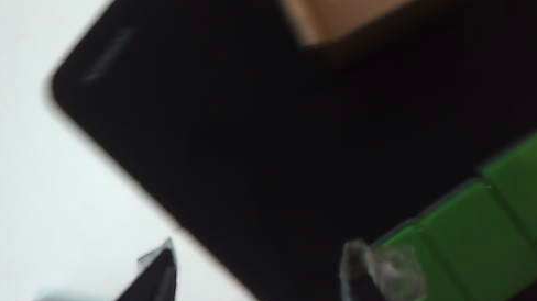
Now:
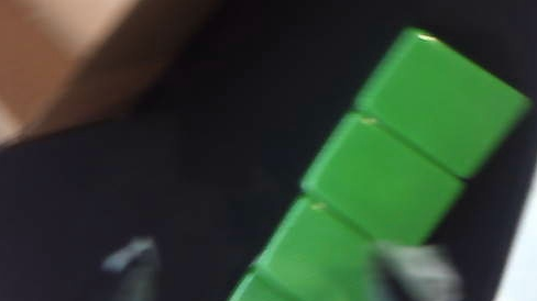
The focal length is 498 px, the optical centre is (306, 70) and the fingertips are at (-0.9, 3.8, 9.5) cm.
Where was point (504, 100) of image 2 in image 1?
out of view
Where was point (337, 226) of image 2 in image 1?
[497, 211]
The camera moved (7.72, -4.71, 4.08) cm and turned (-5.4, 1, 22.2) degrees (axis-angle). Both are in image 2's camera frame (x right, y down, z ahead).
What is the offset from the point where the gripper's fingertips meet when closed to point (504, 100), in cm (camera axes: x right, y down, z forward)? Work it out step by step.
Same point in image 1: out of view, so can't triangulate
Depth ≈ 15.7 cm
Right of the camera = (x − centre x) × depth / focal length = (504 − 306) × 15.7 / 498 = 6.2 cm
Down from the camera = (y − centre y) × depth / focal length = (100 − 70) × 15.7 / 498 = 0.9 cm
Offset = (right, down, depth) − fingertips = (6.2, 0.9, 15.7) − (-0.9, 3.8, 9.5) = (7.1, -2.9, 6.2) cm
Between the fingers? no
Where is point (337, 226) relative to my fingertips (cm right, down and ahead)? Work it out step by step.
Same point in image 1: (497, 211)
Lens distortion: small
Without the rotation = (497, 211) rotated by (5.4, -1, -22.2) degrees = (514, 83)
Parallax in x = 514 − 337 = 177 px
Pixels from centre = 514 − 306 = 208 px
Depth = (focal length × move right − pixels from centre × move ahead) / parallax = (498 × 7.72 − 208 × 4.08) / 177 = (3844.56 − 848.64) / 177 = 2995.92 / 177 = 16.9 cm
Right of the camera = (x − centre x) × depth / focal length = (337 − 306) × 16.9 / 498 = 1.1 cm
Down from the camera = (y − centre y) × depth / focal length = (226 − 70) × 16.9 / 498 = 5.3 cm
Offset = (right, down, depth) − fingertips = (1.1, 5.3, 16.9) − (-0.9, 3.8, 9.5) = (2.0, 1.5, 7.4) cm
Between the fingers? no
